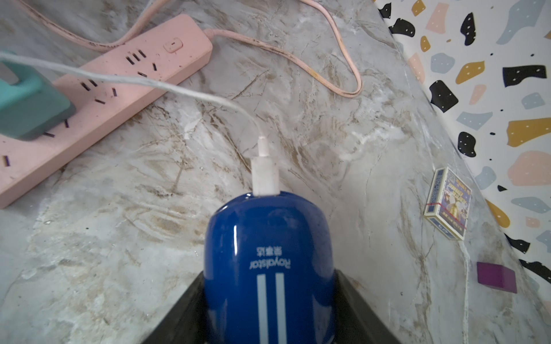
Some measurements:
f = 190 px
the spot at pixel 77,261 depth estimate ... 0.16 meters
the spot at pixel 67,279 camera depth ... 0.15 meters
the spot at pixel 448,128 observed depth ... 0.39 meters
